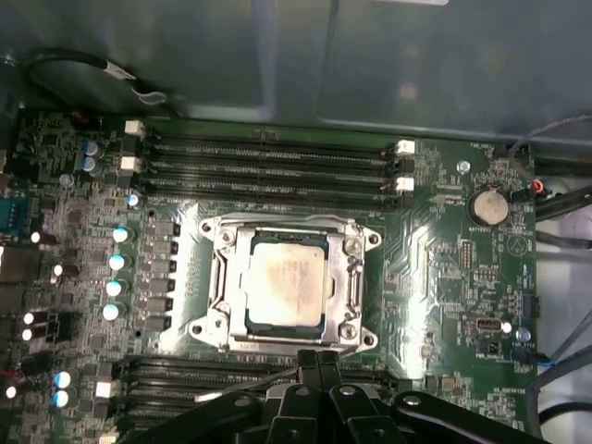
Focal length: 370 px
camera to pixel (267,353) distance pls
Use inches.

7.8

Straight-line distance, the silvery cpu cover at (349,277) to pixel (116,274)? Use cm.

12.8

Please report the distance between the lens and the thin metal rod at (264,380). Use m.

0.192

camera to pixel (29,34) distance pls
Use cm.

14.7

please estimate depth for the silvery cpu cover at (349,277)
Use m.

0.199

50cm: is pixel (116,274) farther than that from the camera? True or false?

False.

